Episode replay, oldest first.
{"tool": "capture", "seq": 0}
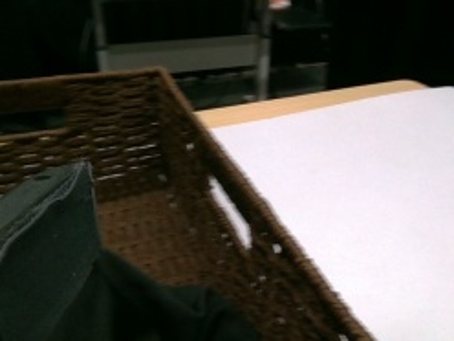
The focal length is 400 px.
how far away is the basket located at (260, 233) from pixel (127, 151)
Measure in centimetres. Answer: 24.5 centimetres
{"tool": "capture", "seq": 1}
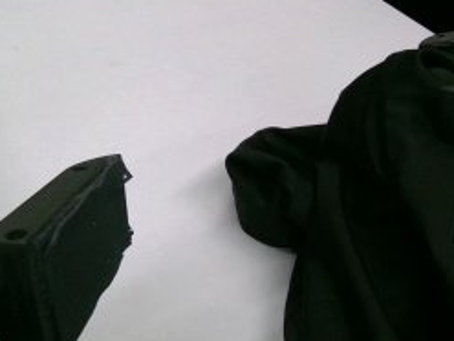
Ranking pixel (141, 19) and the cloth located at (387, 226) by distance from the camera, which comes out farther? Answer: pixel (141, 19)
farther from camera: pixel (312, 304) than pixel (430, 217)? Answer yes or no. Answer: yes
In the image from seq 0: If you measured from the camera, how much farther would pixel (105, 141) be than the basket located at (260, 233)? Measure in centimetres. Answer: 19.3 centimetres
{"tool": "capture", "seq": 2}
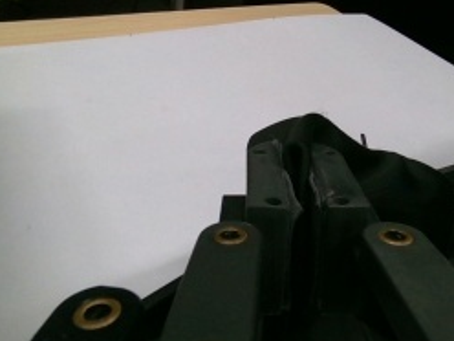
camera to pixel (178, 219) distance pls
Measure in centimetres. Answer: 27.1 centimetres
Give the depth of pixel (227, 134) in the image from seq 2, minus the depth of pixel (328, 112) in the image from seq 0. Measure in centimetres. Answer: -25.3 centimetres
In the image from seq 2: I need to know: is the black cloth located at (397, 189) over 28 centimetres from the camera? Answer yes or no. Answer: no
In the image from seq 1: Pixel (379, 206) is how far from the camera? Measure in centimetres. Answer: 16.7 centimetres
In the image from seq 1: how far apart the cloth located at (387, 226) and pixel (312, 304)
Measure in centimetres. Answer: 4.7 centimetres
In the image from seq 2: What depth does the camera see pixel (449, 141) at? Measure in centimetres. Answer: 38.8 centimetres
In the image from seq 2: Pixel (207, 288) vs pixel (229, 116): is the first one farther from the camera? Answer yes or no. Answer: no
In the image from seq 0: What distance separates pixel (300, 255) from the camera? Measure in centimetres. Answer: 17.9 centimetres
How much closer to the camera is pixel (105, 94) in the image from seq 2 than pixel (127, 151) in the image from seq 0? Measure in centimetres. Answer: 5.5 centimetres
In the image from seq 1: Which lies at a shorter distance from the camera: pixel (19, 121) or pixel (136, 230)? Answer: pixel (136, 230)
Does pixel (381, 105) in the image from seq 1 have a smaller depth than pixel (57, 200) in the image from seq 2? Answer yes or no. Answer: yes
